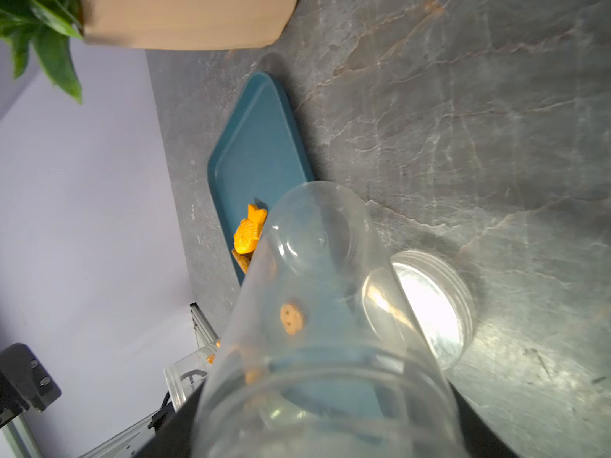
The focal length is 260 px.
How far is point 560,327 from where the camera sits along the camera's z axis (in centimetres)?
10.6

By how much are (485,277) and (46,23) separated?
0.793 ft

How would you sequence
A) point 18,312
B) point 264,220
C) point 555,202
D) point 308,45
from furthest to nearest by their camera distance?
point 18,312, point 264,220, point 308,45, point 555,202

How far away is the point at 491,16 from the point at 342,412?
145mm

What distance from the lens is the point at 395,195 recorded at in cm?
15.6

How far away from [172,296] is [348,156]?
0.72 metres

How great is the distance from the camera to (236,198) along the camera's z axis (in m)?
0.35

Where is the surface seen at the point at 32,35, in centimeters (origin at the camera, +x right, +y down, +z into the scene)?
(-13.6, -9.0, 13.5)

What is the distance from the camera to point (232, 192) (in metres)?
0.35

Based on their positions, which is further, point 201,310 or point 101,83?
point 201,310

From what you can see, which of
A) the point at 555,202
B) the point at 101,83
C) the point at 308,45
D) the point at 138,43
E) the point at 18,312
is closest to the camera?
the point at 555,202

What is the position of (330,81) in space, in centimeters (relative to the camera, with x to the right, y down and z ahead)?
(1.8, -9.5, 17.5)

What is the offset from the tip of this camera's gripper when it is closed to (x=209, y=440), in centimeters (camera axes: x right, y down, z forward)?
(-3.3, 0.5, -2.3)

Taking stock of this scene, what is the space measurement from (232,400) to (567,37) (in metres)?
0.16

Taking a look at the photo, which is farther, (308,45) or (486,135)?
(308,45)

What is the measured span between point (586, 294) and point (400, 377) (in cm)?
9.4

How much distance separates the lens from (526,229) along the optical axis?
4.22 inches

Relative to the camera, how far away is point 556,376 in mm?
111

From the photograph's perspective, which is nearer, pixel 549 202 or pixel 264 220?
pixel 549 202

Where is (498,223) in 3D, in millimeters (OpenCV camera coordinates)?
(91, -3, 115)

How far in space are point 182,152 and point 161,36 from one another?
0.38 m

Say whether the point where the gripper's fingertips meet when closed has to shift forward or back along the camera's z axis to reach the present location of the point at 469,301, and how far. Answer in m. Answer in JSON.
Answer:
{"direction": "forward", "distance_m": 0.036}

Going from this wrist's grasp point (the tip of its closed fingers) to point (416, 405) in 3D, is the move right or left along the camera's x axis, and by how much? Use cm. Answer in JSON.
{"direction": "right", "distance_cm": 2.8}

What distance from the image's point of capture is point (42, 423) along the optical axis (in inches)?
25.60

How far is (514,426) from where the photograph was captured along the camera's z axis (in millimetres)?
130

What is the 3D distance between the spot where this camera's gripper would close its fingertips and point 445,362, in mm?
89

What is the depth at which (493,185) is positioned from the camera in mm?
113
